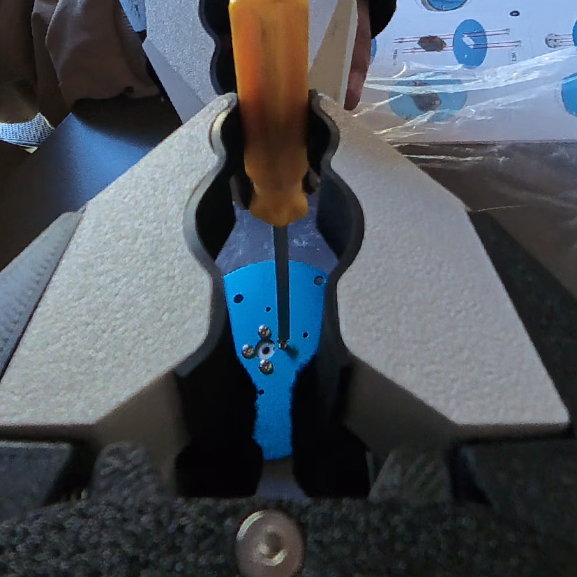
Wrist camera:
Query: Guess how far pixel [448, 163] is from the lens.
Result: 0.261 m.
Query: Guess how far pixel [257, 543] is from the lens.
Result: 0.058 m.
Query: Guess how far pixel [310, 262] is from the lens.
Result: 0.253 m.
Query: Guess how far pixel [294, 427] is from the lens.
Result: 0.219 m.
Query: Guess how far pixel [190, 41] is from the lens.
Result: 0.158 m.
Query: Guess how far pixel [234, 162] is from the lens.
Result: 0.125 m.
